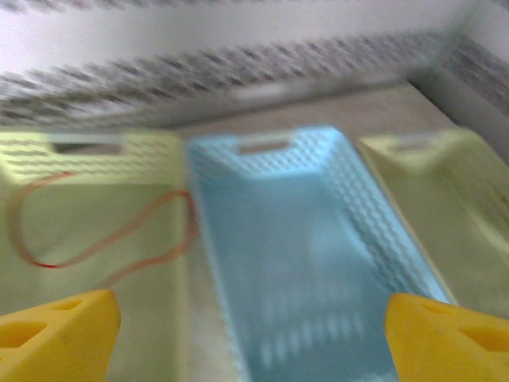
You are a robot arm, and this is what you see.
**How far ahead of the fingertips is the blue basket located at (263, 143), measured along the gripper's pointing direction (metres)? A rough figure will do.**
0.33 m.

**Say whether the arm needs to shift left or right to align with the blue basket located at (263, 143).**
Right.

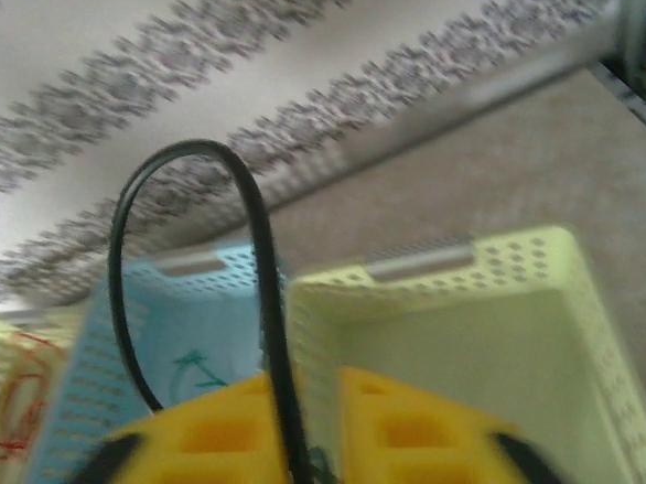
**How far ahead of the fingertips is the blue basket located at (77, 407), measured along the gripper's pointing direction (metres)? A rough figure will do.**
0.21 m.

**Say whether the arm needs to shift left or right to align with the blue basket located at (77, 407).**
Left.

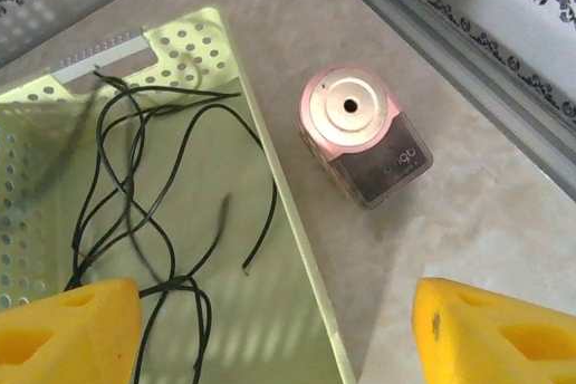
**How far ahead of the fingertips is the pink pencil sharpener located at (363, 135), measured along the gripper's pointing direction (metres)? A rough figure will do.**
0.17 m.

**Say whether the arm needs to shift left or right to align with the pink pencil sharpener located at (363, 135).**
Right.

